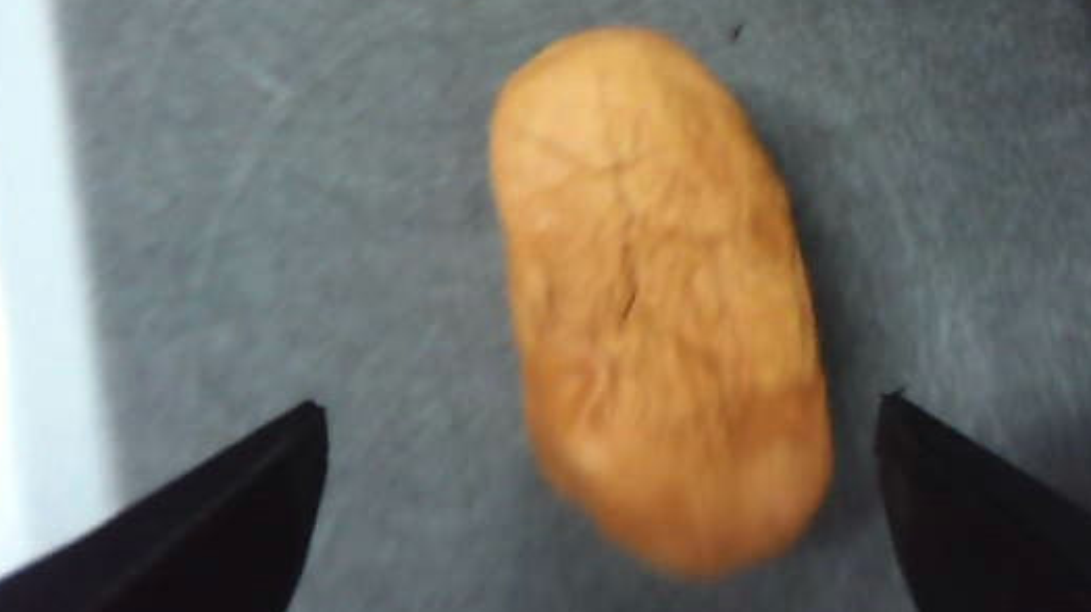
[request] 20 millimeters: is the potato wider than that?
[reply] Yes.
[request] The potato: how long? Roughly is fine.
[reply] 90 millimeters.
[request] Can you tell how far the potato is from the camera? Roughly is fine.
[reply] 146 millimeters.
